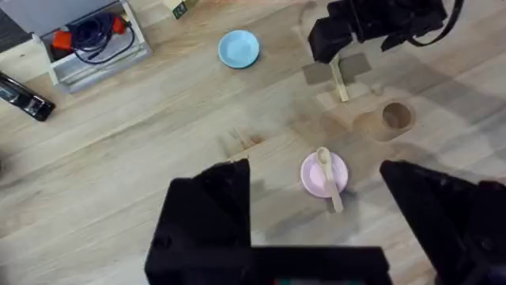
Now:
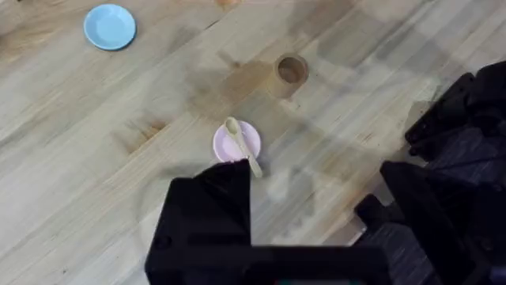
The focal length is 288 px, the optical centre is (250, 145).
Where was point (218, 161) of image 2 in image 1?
[302, 185]
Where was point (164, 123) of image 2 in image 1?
[261, 139]
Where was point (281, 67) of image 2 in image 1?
[386, 111]
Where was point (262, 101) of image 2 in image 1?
[358, 139]
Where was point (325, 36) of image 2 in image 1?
[440, 89]
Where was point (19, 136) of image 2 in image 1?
[149, 123]
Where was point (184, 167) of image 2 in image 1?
[268, 183]
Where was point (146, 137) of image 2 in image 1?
[244, 147]
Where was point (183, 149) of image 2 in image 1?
[273, 165]
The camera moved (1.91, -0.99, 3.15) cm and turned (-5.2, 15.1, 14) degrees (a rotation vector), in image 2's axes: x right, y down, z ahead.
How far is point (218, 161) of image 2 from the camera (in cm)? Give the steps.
Match in image 1: (302, 185)
Lens distortion: small
Without the rotation = (302, 185) rotated by (5.2, -15.1, -14) degrees = (231, 154)
Shift in x = 231 - 218 = 13 px
Pixels from centre = 231 - 250 = -19 px
Depth = (focal length * move right - pixels from centre * move ahead) / shift = (288 * 1.91 - (-19) * 3.15) / 13 = (550.08 - (-59.85)) / 13 = 609.93 / 13 = 46.9 cm
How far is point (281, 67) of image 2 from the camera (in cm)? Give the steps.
Match in image 1: (386, 111)
Lens distortion: small
Without the rotation = (386, 111) rotated by (5.2, -15.1, -14) degrees = (290, 67)
Shift in x = 290 - 281 = 9 px, too small to triangulate
Depth by eye: about 47.7 cm
